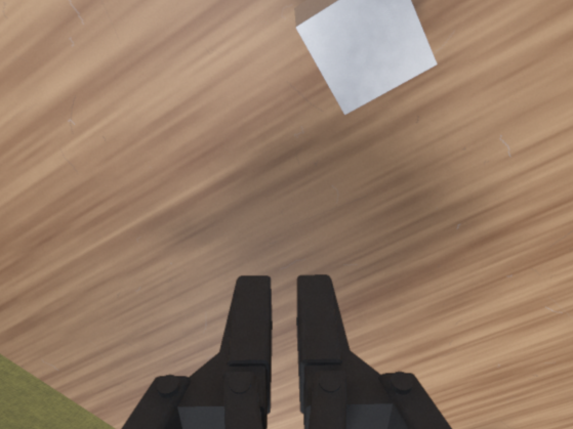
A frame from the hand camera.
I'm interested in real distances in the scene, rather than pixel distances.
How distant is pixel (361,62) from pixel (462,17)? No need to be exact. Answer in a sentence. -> Measured point to point, pixel (462,17) and pixel (361,62) are 4 centimetres apart.
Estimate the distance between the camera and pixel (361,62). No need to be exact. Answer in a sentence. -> Measured from the camera, pixel (361,62) is 11 centimetres away.
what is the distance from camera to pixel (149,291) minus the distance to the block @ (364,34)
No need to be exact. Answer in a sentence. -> Along the viewing axis, pixel (149,291) lies beyond the block @ (364,34) by 9 centimetres.
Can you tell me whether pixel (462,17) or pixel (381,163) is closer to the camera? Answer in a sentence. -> Between pixel (462,17) and pixel (381,163), the one that comes first in depth is pixel (462,17).
